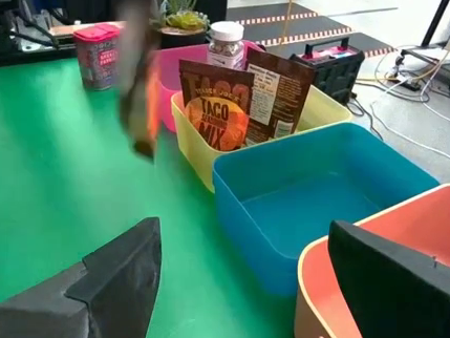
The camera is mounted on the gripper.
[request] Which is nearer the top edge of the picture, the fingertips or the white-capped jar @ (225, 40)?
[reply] the white-capped jar @ (225, 40)
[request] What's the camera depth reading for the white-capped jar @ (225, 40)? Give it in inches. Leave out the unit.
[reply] 18.0
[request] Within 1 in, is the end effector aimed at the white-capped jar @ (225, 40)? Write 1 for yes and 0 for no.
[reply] 0
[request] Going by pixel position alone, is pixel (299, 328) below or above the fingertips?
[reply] below
